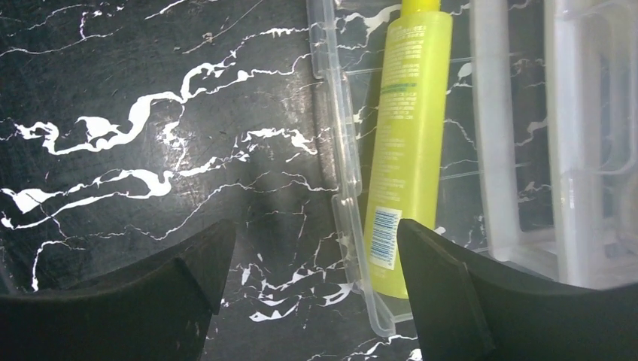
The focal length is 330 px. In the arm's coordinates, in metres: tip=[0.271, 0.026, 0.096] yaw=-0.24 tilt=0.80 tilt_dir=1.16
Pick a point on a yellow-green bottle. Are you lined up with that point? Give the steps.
Yellow-green bottle: pixel (408, 142)
Going straight down, the gripper lands at: (295, 200)
Offset right in the image ~ 0.062 m
Offset up in the image ~ 0.039 m
Image right, in the arm's axes = (cos(yaw), sin(yaw)) = (cos(-0.24), sin(-0.24)) = (0.971, -0.238)
Image up, in the arm's axes = (-sin(yaw), cos(yaw)) = (0.238, 0.971)
Move = offset right * image right + offset up * image up = 0.062 * (0.971, -0.238) + 0.039 * (0.238, 0.971) = (0.069, 0.023) m
Target = tip + move = (0.271, 0.026) + (0.069, 0.023) = (0.340, 0.049) m
Length of the move = sqrt(0.069**2 + 0.023**2) = 0.073 m
Lined up (within 0.02 m)? 0.073 >= 0.02, so no
